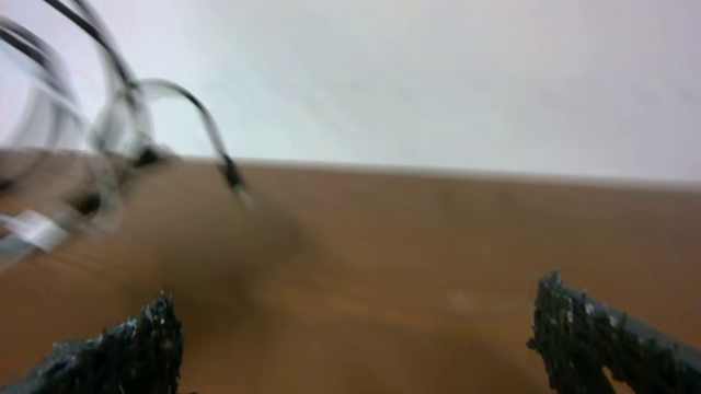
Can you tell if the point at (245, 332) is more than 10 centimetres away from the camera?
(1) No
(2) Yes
(2) Yes
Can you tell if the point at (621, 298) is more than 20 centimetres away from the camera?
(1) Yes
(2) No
(1) Yes
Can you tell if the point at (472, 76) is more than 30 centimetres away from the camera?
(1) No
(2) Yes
(2) Yes
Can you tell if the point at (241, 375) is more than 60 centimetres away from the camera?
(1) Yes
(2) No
(2) No
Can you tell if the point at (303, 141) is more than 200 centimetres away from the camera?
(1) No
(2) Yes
(1) No
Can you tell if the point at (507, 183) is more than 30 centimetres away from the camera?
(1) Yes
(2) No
(1) Yes
